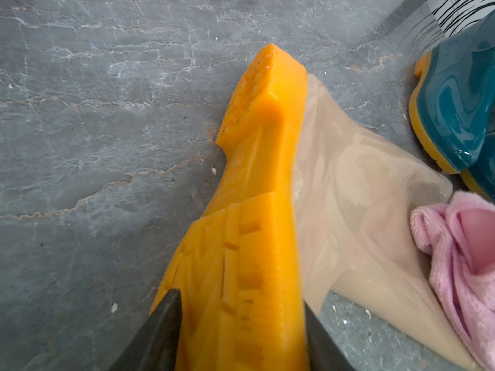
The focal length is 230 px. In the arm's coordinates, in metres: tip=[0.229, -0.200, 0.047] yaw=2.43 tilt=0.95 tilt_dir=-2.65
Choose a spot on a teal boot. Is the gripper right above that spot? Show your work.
Teal boot: at (472, 65)
Where the gripper would land: (233, 296)
Error right in the image ≈ 0.343 m
Error up in the image ≈ 0.242 m
Image right, in the arm's axes = (cos(yaw), sin(yaw)) = (cos(2.43), sin(2.43)) = (-0.757, 0.653)
Image up, in the arm's axes = (-sin(yaw), cos(yaw)) = (-0.653, -0.757)
Move = error right × image right + error up × image up = 0.343 × (-0.757, 0.653) + 0.242 × (-0.653, -0.757) = (-0.418, 0.041) m
Goal = tip + move = (0.229, -0.200) + (-0.418, 0.041) = (-0.189, -0.159) m
Distance to move = √((-0.418)² + 0.041²) = 0.420 m
Lined up (within 0.02 m)? 0.420 ≥ 0.02, so no
